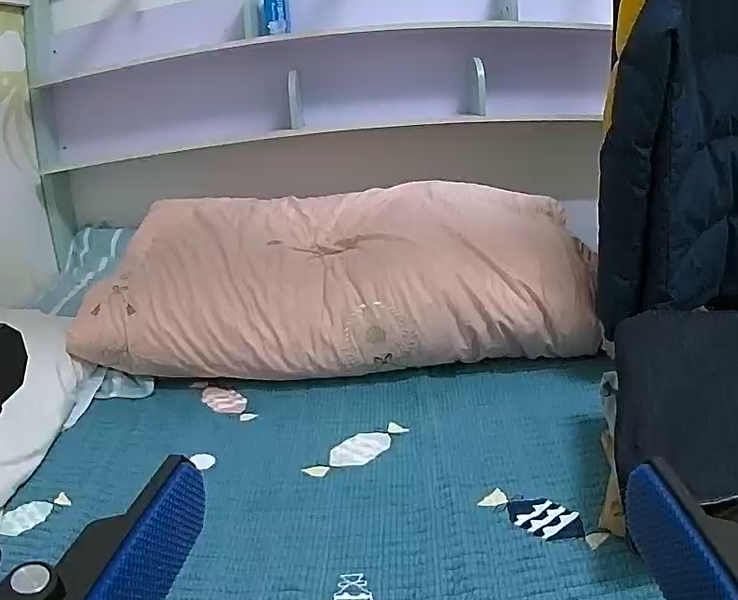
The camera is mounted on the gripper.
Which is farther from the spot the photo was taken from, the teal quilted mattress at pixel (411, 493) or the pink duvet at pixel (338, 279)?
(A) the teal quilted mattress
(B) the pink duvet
B
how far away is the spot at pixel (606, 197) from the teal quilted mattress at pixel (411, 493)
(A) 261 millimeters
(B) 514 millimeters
B
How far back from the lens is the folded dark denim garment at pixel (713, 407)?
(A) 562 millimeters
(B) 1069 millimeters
A
